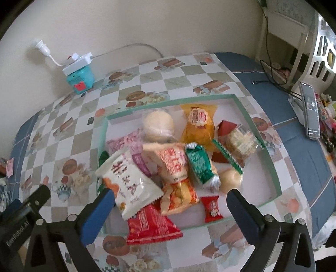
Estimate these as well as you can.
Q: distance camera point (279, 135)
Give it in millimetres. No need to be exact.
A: 230 mm.
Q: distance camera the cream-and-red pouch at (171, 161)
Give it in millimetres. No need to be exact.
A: 163 mm.
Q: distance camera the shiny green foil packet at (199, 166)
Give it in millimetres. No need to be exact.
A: 161 mm.
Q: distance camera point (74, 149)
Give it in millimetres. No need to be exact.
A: 268 mm.
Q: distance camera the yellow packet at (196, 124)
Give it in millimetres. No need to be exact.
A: 206 mm.
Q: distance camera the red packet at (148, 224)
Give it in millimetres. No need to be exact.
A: 136 mm.
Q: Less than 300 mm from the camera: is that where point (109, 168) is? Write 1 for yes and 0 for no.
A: 1
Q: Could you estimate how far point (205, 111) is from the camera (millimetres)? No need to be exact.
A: 221 mm.
